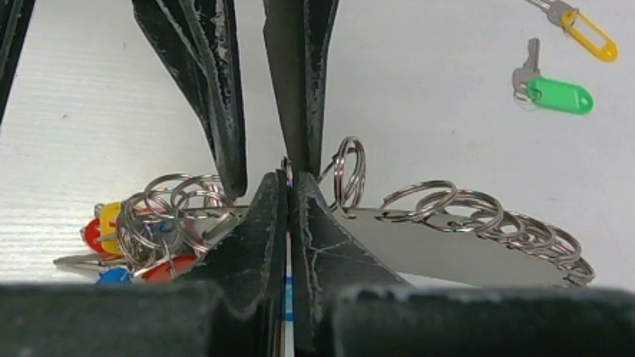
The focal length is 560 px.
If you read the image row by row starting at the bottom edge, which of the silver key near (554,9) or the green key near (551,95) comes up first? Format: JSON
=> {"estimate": "the green key"}
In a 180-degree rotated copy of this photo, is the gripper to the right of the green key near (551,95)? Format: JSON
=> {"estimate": "yes"}
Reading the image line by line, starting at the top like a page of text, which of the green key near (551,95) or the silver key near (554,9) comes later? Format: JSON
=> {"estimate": "the green key"}
